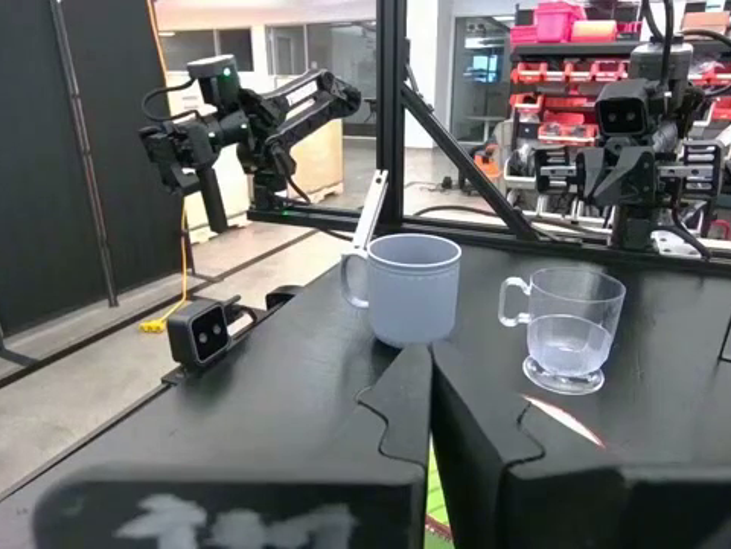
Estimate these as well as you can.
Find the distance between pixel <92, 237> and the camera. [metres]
approx. 2.4 metres
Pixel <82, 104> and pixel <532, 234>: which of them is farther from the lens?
pixel <82, 104>
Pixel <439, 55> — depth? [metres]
approx. 4.5 metres
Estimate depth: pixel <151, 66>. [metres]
approx. 2.6 metres
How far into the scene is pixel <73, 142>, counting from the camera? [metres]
approx. 2.3 metres
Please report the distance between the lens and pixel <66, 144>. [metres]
approx. 2.3 metres
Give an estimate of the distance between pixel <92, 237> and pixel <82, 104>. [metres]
approx. 0.6 metres
